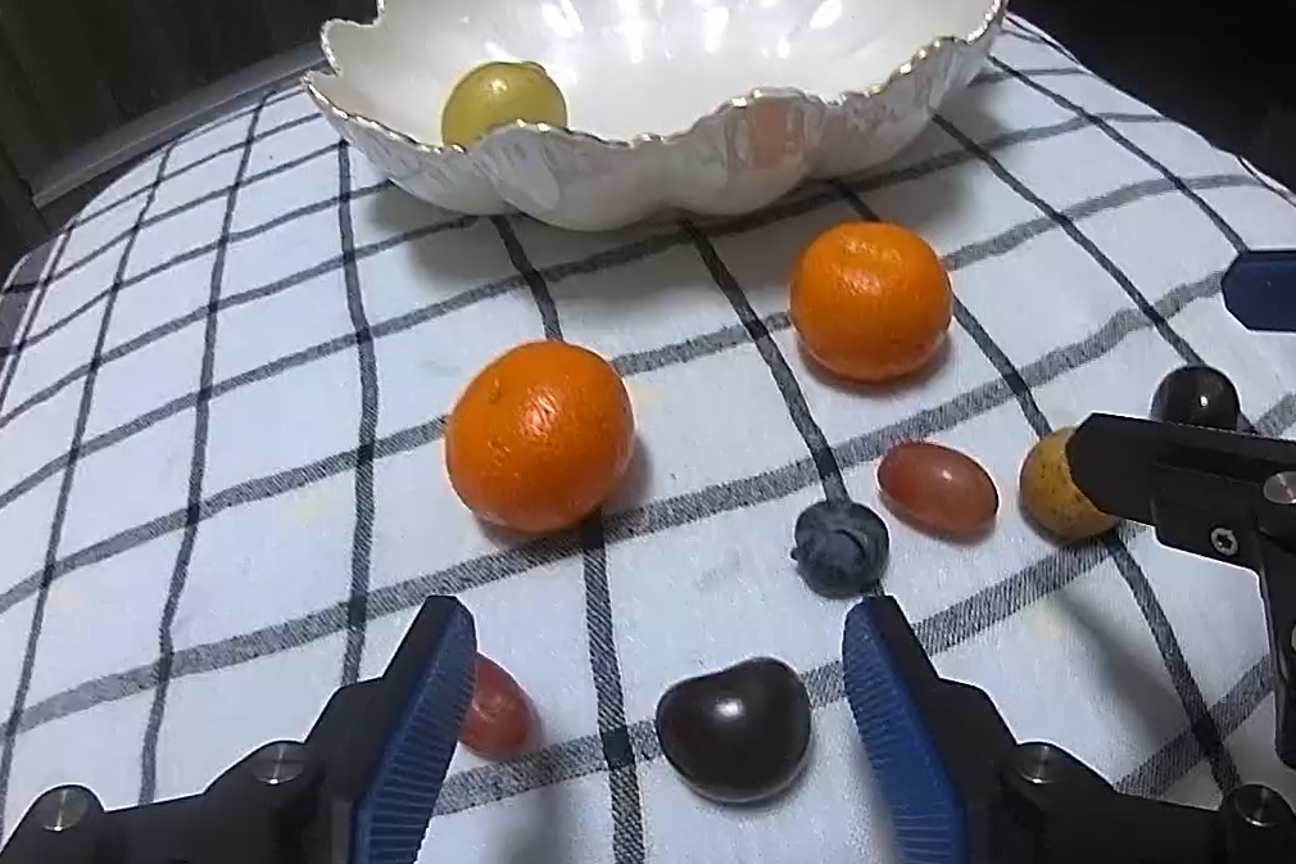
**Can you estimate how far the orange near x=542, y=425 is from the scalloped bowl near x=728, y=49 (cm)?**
27.5cm

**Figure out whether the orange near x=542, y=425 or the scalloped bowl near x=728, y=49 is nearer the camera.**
the orange

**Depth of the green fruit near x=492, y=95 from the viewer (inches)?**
10.3in

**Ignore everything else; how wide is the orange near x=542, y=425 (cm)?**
4.2cm

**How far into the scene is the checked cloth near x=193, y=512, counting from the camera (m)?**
0.209m

